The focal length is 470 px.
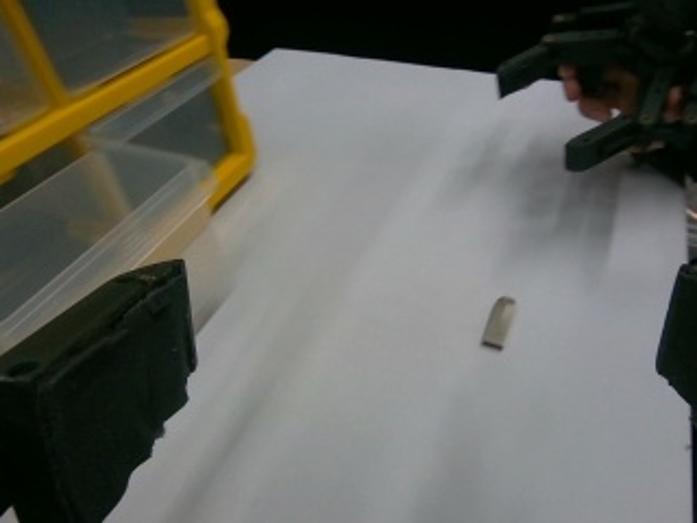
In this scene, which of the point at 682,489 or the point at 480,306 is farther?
the point at 480,306

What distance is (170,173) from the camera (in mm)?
251

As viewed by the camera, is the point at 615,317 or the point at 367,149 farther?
the point at 367,149

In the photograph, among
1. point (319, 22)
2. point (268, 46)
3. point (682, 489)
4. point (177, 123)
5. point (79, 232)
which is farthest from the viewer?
point (268, 46)

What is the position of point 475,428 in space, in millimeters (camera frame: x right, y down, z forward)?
(65, 85, 235)

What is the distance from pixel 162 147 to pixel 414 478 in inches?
10.27

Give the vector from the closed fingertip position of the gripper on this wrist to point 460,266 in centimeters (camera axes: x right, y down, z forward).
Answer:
(6.0, -0.4, 20.7)

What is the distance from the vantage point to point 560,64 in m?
0.333

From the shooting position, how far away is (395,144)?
0.442 meters

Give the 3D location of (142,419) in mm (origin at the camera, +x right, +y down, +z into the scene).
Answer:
(-32, 25, 76)

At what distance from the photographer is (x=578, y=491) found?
0.208 meters

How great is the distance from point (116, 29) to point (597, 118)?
0.332m

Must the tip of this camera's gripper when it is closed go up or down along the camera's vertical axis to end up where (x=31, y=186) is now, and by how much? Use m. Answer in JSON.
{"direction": "up", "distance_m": 0.047}

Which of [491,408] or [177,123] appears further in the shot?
[177,123]

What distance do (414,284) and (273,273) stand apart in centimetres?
9.8

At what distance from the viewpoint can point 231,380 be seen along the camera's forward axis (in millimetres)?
270

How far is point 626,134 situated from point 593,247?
0.082 m

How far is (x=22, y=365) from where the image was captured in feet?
0.199

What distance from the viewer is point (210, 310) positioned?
0.990ft

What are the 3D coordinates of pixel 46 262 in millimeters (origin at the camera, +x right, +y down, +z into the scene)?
(-159, 1, 261)

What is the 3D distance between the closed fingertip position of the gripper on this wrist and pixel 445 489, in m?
0.145

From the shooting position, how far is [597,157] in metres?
0.280

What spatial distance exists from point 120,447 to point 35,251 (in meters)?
0.223

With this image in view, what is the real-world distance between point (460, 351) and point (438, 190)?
0.161 m

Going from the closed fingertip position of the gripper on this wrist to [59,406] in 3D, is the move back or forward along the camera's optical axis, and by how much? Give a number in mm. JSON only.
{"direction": "back", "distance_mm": 53}

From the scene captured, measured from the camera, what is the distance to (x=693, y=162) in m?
0.357

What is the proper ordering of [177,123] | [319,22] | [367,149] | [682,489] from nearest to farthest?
[682,489]
[177,123]
[367,149]
[319,22]
